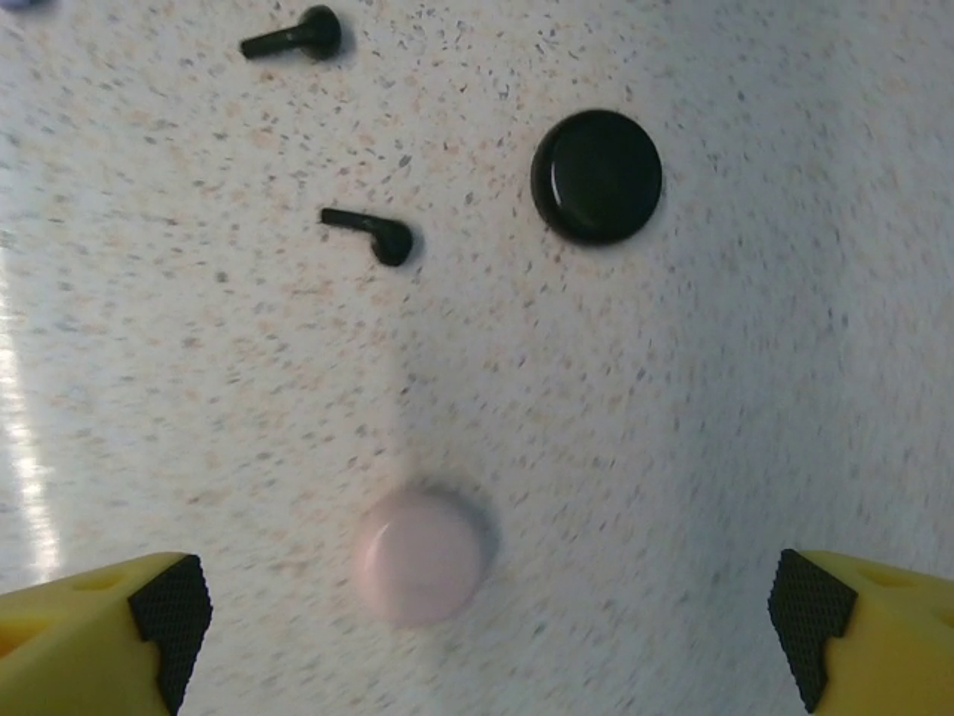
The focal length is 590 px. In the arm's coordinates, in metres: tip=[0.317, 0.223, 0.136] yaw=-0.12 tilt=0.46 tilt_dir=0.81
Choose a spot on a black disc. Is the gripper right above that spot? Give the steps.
Black disc: at (598, 167)
Spot straight below the gripper: (387, 429)
Offset right in the image ≈ 0.073 m
Offset up in the image ≈ 0.092 m
Image right, in the arm's axes = (cos(yaw), sin(yaw)) = (cos(-0.12), sin(-0.12)) = (0.993, -0.120)
Image up, in the arm's axes = (-sin(yaw), cos(yaw)) = (0.120, 0.993)
Move = offset right × image right + offset up × image up = 0.073 × (0.993, -0.120) + 0.092 × (0.120, 0.993) = (0.084, 0.083) m
Target = tip + move = (0.317, 0.223) + (0.084, 0.083) = (0.401, 0.306) m
Length of the move = √(0.084² + 0.083²) = 0.118 m
Lined up (within 0.02 m)? 0.118 ≥ 0.02, so no
